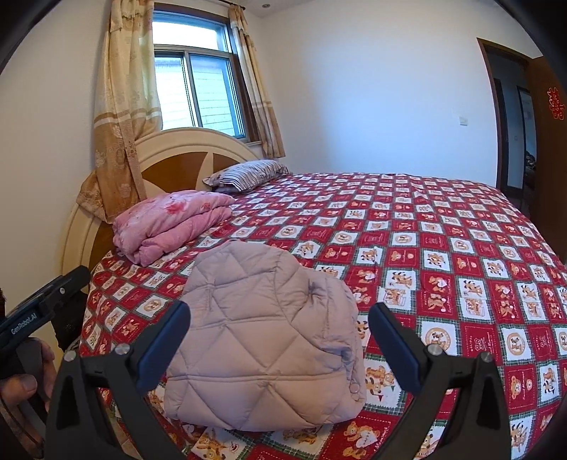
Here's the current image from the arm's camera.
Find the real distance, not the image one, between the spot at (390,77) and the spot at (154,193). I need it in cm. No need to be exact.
approximately 230 cm
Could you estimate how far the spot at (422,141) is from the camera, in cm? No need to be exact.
approximately 165 cm
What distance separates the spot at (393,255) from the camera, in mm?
approximately 519 mm
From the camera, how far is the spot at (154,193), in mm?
approximately 1133 mm
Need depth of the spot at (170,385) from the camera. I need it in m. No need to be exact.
approximately 0.21 m
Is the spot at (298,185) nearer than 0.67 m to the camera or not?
no
